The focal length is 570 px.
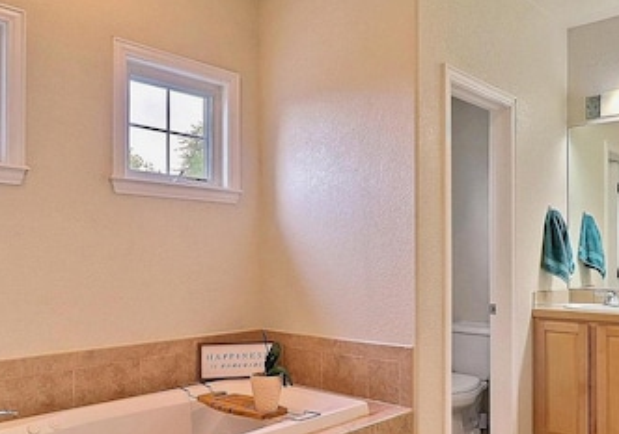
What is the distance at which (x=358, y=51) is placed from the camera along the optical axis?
274 cm

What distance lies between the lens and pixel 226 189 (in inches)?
120

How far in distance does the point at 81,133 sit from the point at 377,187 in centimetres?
128

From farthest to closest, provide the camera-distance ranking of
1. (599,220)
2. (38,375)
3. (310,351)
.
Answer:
(599,220)
(310,351)
(38,375)

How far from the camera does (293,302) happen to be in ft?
9.64

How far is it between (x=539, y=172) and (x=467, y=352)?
4.58 feet

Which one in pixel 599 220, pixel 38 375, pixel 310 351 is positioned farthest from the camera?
pixel 599 220

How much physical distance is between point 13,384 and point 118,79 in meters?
1.36

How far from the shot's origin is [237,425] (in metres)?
2.33

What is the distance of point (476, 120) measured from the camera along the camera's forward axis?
14.1ft

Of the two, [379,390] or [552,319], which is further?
[552,319]

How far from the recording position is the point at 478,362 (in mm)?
3842

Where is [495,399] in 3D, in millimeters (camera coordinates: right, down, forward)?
(1034, 1015, 2983)

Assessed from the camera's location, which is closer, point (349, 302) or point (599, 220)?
point (349, 302)

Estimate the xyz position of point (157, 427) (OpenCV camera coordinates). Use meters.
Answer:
(-0.66, 0.92, 2.42)

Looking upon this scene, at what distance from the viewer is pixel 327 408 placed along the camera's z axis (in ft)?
7.59

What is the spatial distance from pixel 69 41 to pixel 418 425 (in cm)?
218

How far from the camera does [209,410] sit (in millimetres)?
2463

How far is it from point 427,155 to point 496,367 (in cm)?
132

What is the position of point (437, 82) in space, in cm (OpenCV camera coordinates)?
(58, -58, 259)

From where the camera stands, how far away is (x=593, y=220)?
3434 millimetres

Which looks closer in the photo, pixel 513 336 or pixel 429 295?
pixel 429 295

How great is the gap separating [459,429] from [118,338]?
221 centimetres
